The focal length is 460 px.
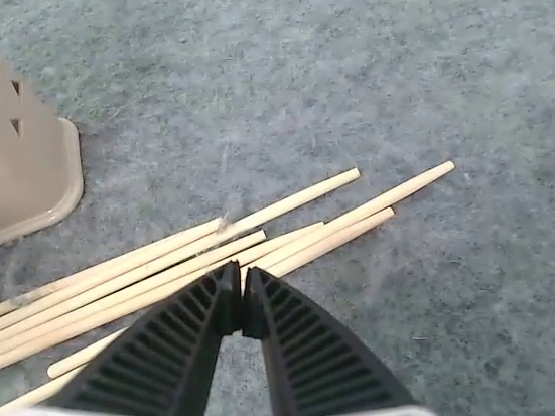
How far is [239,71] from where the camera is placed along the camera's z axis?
9.38 inches

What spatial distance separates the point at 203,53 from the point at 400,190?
136mm

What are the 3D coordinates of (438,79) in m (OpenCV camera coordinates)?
(0.071, -0.057, 0.205)

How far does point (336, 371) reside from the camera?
0.300 feet

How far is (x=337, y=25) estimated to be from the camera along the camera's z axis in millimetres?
233

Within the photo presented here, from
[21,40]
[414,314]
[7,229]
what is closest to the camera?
[414,314]

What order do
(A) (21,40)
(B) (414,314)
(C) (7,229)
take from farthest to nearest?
(A) (21,40)
(C) (7,229)
(B) (414,314)

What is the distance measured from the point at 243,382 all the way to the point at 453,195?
10.7 centimetres

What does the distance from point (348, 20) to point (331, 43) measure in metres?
0.016

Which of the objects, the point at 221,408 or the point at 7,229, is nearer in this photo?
the point at 221,408

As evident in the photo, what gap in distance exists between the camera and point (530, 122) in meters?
0.186

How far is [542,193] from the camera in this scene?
0.173 metres

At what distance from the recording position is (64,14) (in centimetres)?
30.1

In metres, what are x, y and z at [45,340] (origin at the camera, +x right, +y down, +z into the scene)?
(-0.101, 0.058, 0.198)

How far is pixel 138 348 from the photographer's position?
9.5cm

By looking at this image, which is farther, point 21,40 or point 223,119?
point 21,40

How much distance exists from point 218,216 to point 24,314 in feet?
0.325

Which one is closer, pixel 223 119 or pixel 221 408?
pixel 221 408

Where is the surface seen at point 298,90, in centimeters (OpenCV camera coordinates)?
(1.0, -5.8, 22.3)

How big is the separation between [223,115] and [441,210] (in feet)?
0.372

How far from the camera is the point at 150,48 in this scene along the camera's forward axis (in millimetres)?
265

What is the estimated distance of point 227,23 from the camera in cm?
25.6

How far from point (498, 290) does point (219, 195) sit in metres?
0.118
